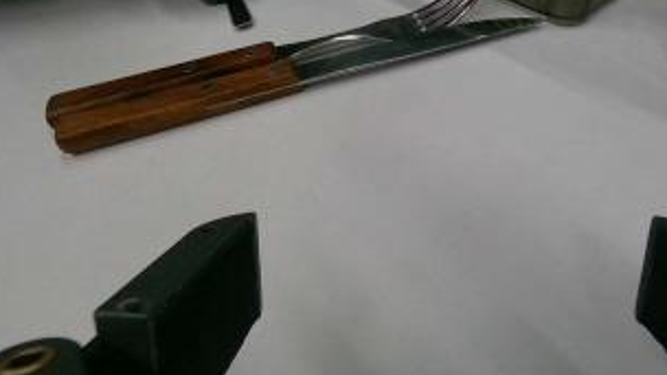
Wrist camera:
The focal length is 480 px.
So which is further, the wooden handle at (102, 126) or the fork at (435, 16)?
fork
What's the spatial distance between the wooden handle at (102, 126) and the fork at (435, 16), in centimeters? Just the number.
14.7
